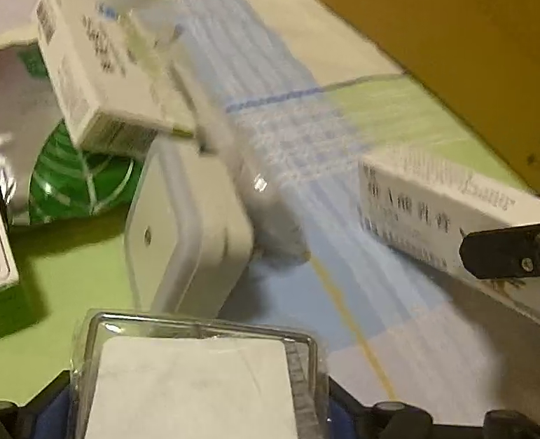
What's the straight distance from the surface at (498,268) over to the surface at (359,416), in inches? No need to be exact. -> 4 inches
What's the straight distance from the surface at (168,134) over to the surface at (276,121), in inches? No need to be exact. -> 3 inches
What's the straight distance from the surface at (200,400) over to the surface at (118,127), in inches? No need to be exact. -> 6 inches
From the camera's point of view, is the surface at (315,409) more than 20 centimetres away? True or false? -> false
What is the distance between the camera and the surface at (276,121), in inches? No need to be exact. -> 13 inches
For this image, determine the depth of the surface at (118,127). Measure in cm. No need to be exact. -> 24 centimetres
